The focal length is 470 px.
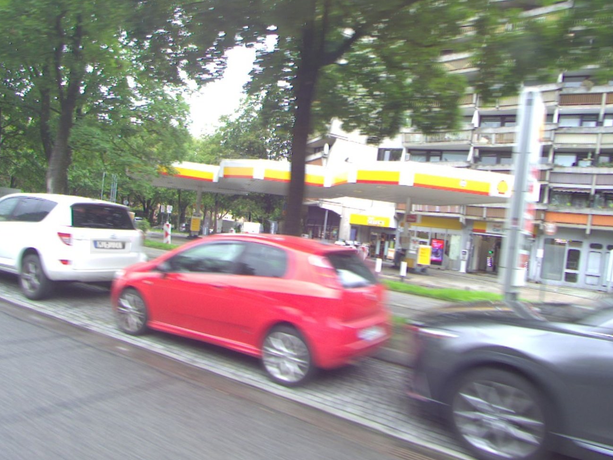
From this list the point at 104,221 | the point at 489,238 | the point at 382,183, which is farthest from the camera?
the point at 489,238

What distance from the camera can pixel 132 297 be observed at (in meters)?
6.24

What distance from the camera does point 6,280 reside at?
9.06 metres

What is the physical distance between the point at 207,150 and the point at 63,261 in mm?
54226

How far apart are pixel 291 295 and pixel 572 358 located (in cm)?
260

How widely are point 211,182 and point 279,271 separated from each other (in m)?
29.4

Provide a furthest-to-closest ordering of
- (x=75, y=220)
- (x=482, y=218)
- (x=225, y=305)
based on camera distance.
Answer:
(x=482, y=218) → (x=75, y=220) → (x=225, y=305)

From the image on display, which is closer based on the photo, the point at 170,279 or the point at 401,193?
the point at 170,279

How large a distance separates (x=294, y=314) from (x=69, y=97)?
405 inches

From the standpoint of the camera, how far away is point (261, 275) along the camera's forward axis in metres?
5.12

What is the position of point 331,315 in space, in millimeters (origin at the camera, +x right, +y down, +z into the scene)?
(260, 835, 4722)

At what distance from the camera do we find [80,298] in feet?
26.5

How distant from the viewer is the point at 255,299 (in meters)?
5.07

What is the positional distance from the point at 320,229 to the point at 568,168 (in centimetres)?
2290

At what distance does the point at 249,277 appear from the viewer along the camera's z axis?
5209mm

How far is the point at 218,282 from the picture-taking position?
17.6 ft

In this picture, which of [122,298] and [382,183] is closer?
[122,298]

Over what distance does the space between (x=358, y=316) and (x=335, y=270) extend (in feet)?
1.79

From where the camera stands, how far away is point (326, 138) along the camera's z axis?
10.3 m

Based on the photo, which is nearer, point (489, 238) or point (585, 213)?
point (585, 213)

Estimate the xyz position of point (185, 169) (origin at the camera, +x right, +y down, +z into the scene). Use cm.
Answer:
(-805, -384, 3144)

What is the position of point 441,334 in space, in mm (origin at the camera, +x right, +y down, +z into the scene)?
(1152, 861, 3968)

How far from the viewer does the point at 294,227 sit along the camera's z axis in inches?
330
